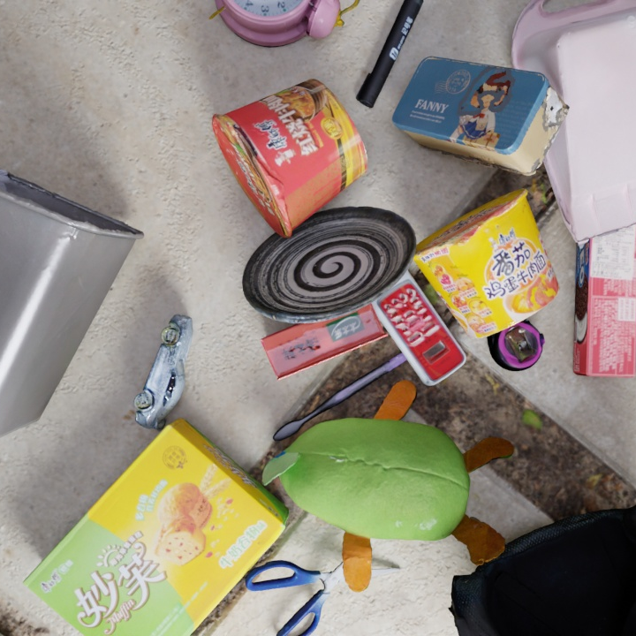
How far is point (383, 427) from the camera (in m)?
0.776
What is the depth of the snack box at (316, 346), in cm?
80.8
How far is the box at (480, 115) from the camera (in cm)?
82.3
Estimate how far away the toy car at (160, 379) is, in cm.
82.6
